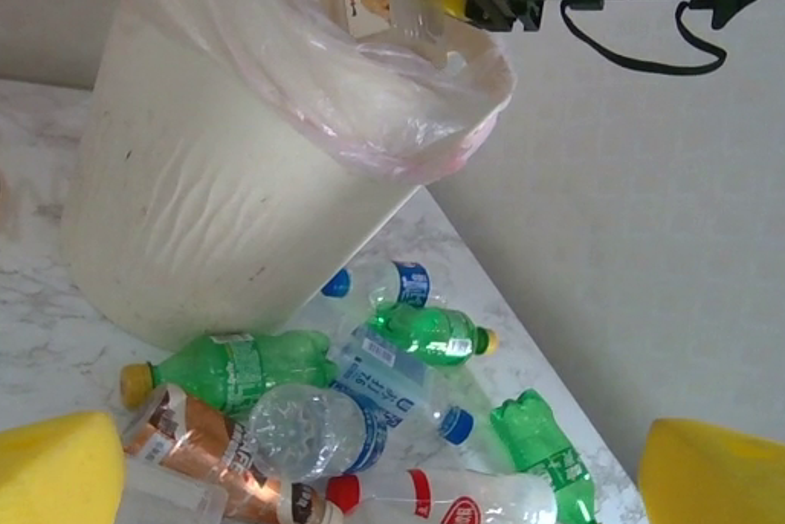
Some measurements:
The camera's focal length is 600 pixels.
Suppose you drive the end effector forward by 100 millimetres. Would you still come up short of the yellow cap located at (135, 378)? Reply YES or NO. YES.
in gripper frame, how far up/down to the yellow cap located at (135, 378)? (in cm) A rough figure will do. The gripper's vertical error to the yellow cap located at (135, 378), expressed in its own frame, is 20 centimetres down.
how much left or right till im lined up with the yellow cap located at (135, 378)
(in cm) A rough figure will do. For the yellow cap located at (135, 378): 17 centimetres left.
